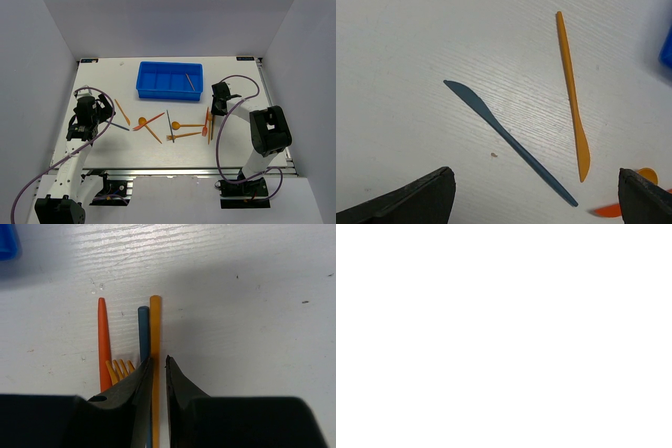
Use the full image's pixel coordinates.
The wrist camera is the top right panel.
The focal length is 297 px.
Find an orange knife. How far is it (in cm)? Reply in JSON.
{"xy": [572, 94], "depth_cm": 32.6}
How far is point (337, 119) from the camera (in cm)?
27.0
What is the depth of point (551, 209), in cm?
31.6
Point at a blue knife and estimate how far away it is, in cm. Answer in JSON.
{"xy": [511, 141], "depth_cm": 30.8}
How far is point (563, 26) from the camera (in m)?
0.328
